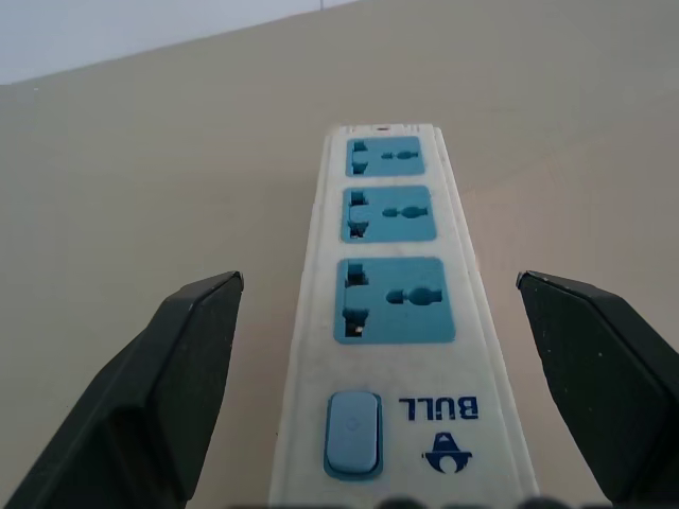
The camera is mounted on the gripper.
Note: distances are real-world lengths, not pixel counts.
Operator: Point (408, 380) from point (648, 336), distance?
Robot: 1.9 in.
Operator: Point (408, 380) or point (648, 336), which one's closer?
Robot: Point (648, 336).
Operator: Does point (659, 474) or point (392, 244) sit farther from the camera?
Robot: Point (392, 244).
Operator: Is the distance from the camera to point (369, 186) smaller than the distance from the camera to point (386, 269)? (Y/N)
Robot: N.
Operator: does point (520, 486) sit further than 5 in away from the lens
(Y/N)
Robot: N.
Operator: what's the real distance point (392, 244) to point (659, 474)
Robot: 3.4 in.
Operator: Roughly how far is point (369, 186) from point (520, 486) in the actual scene?
Robot: 4.2 in.
